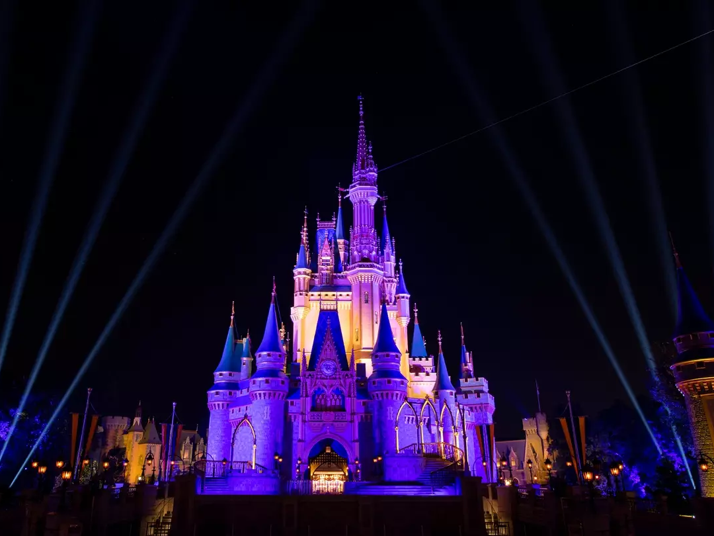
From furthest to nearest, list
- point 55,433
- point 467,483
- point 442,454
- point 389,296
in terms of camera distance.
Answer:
point 389,296, point 55,433, point 442,454, point 467,483

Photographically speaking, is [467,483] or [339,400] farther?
[339,400]

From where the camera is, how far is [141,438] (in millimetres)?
71739

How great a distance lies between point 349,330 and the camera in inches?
2307

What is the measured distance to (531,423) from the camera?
3032 inches

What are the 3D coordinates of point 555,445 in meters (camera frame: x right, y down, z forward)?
(23.87, 21.44, 69.27)

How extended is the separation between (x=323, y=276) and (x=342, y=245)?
6855mm

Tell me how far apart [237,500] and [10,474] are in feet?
84.5

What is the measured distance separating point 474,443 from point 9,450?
41.9 metres

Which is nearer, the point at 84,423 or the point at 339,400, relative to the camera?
the point at 84,423

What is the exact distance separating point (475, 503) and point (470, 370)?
1449 inches

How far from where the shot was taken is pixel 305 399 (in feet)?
155

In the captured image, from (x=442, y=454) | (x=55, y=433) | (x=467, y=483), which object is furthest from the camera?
(x=55, y=433)

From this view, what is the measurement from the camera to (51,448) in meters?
51.8

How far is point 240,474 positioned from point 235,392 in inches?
408

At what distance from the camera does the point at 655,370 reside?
4429 centimetres

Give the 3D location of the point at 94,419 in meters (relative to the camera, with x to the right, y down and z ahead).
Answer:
(-15.50, 8.94, 32.64)

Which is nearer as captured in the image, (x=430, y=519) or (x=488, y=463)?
(x=430, y=519)

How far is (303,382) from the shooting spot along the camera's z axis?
47896 millimetres

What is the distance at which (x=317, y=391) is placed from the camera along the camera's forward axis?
158ft

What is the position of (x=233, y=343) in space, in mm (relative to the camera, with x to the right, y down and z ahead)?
(-12173, 7404, 55010)

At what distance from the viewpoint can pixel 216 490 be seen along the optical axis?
3981cm

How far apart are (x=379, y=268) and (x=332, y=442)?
2044cm
